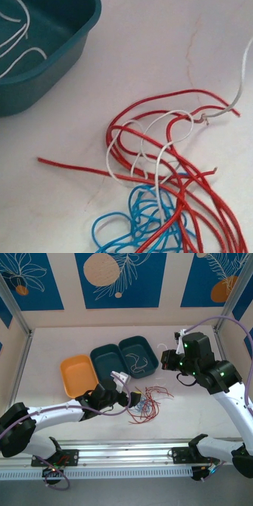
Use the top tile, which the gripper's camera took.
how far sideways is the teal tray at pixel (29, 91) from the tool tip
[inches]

3.1 inches left, approximately.

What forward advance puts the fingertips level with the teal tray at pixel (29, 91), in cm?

Something like 14.0 centimetres.

